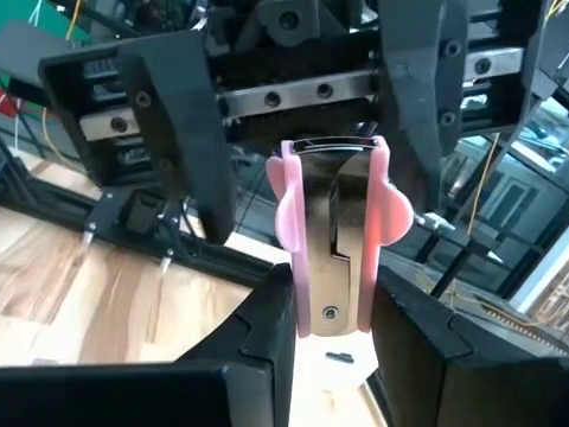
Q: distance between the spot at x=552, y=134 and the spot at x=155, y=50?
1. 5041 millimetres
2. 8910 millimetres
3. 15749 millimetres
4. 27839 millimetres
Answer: 1
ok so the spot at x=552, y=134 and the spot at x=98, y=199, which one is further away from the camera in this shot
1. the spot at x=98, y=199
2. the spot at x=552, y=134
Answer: 2
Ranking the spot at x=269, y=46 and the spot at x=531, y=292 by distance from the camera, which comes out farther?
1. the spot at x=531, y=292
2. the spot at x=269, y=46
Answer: 1
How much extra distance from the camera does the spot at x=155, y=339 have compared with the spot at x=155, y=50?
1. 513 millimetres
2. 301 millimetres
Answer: 2
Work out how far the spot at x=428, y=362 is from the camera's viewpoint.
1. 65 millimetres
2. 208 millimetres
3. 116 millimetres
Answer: 1
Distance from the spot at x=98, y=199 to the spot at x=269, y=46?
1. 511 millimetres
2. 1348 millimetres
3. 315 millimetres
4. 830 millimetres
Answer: 1
